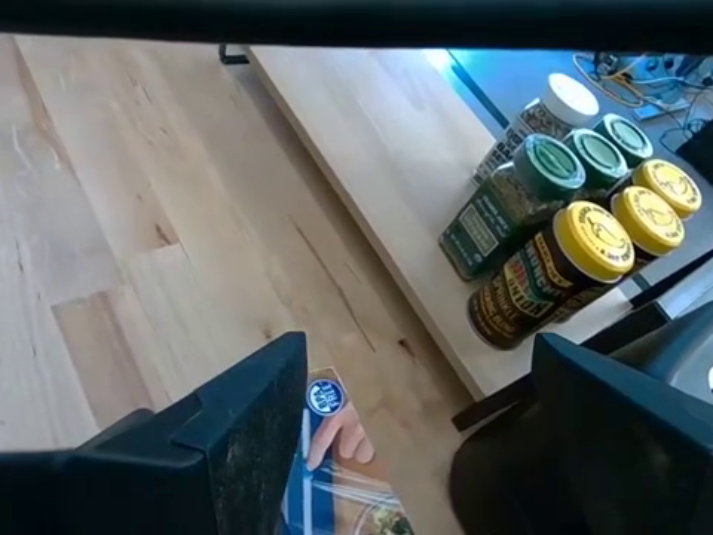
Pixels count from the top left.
**Question:** Report the depth value at pixel <8, 401>.
[A] 13 cm
[B] 7 cm
[C] 26 cm
[D] 4 cm
**Answer:** C

**Question:** Report the depth value at pixel <450, 242>.
[A] 18 cm
[B] 36 cm
[C] 25 cm
[D] 50 cm
**Answer:** B

**Question:** Report the depth value at pixel <42, 57>.
[A] 19 cm
[B] 85 cm
[C] 9 cm
[D] 40 cm
**Answer:** D

**Question:** Report the depth value at pixel <198, 366>.
[A] 19 cm
[B] 30 cm
[C] 12 cm
[D] 48 cm
**Answer:** B

**Question:** Report the depth value at pixel <208, 133>.
[A] 244 cm
[B] 135 cm
[C] 42 cm
[D] 75 cm
**Answer:** C

**Question:** Report the depth value at pixel <493, 338>.
[A] 23 cm
[B] 33 cm
**Answer:** B

**Question:** Checking: how far is pixel <416, 223> from my camera right now?
[A] 37 cm
[B] 19 cm
**Answer:** A

